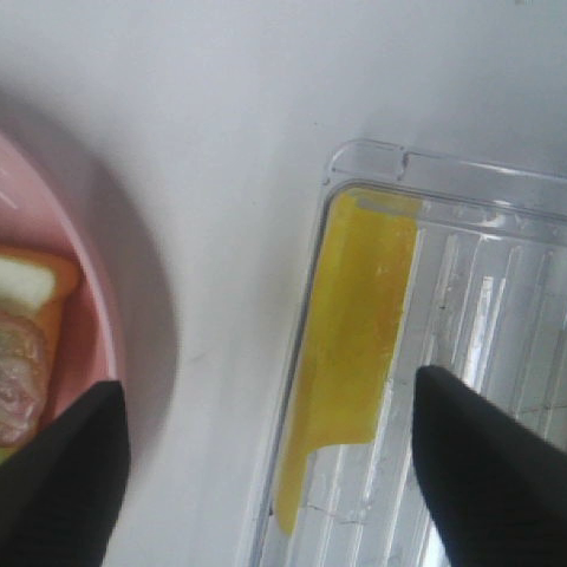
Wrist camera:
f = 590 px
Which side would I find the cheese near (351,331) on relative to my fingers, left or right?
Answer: Right
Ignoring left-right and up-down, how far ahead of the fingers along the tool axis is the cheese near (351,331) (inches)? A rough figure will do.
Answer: 3 in
